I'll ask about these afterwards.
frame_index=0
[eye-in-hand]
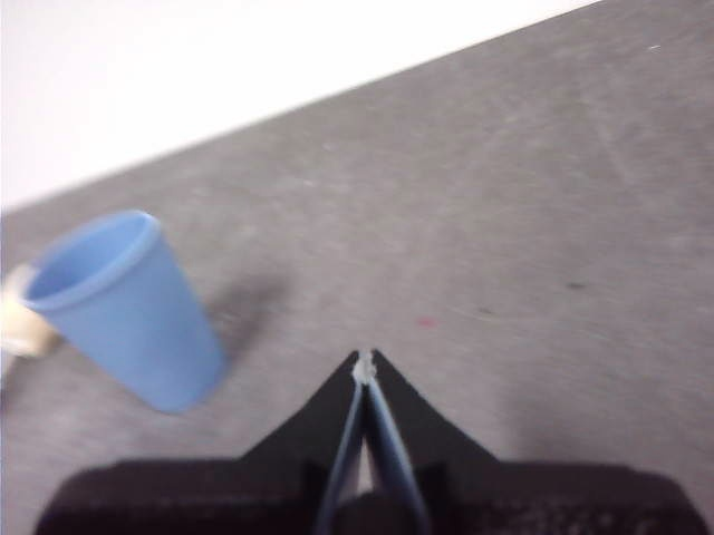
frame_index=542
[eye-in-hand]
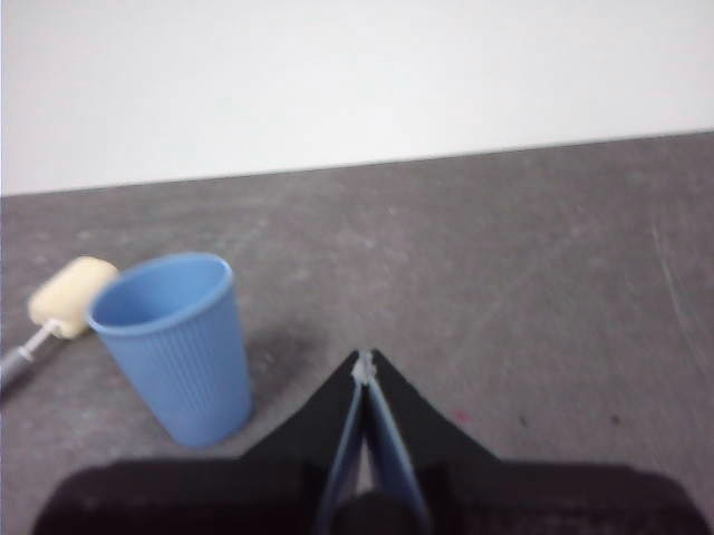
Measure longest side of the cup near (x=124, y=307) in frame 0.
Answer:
126mm.
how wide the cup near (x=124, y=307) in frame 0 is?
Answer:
70mm.
